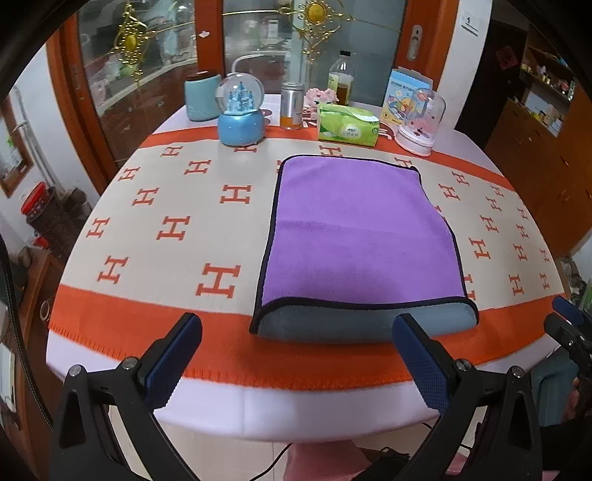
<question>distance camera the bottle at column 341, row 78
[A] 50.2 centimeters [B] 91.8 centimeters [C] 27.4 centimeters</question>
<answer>[A] 50.2 centimeters</answer>
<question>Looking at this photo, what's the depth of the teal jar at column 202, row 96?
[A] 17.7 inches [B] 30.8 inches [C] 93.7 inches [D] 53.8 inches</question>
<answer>[A] 17.7 inches</answer>
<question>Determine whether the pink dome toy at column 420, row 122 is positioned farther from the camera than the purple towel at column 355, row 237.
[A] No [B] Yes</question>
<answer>[B] Yes</answer>
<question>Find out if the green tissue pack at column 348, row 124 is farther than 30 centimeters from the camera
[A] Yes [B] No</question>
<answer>[A] Yes</answer>
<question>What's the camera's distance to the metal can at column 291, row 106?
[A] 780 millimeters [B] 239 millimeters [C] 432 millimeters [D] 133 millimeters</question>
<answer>[C] 432 millimeters</answer>
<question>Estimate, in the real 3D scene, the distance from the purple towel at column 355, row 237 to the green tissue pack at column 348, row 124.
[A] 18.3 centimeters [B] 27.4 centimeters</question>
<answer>[B] 27.4 centimeters</answer>
